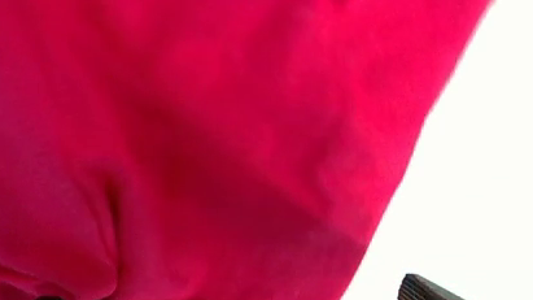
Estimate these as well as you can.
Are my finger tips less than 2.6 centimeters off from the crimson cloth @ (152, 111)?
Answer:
no
